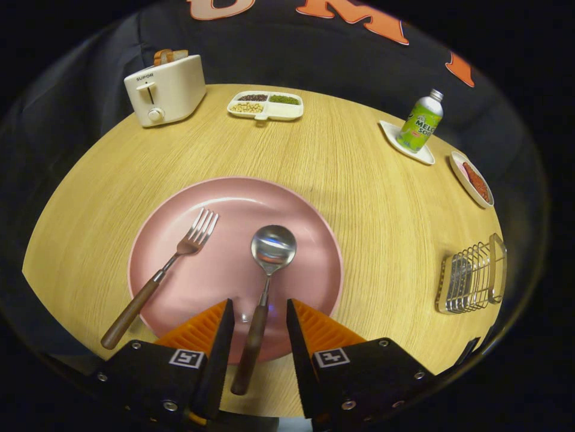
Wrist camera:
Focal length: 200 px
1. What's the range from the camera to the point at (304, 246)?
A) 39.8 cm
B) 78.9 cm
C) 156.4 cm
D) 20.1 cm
D
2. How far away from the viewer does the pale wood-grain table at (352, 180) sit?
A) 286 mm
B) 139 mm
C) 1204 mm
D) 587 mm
A
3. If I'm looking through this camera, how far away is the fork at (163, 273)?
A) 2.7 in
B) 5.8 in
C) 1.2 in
B
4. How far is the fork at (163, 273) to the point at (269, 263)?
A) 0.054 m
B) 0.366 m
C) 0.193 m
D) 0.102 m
D
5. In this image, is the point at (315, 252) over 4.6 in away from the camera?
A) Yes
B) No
A
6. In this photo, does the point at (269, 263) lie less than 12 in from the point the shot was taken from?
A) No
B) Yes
B
